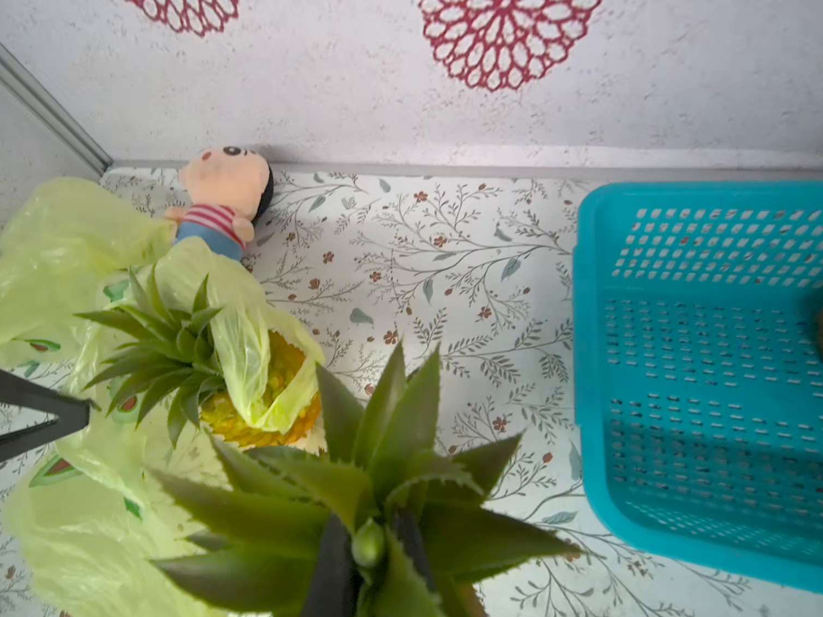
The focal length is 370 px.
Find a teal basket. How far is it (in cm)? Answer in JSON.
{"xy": [740, 449], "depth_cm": 30.8}
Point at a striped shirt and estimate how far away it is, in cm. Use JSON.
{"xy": [209, 216], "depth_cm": 46.6}
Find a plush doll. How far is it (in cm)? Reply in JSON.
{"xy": [228, 179], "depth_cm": 47.1}
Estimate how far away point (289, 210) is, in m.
0.545
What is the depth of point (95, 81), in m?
0.576
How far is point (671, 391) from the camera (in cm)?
33.5
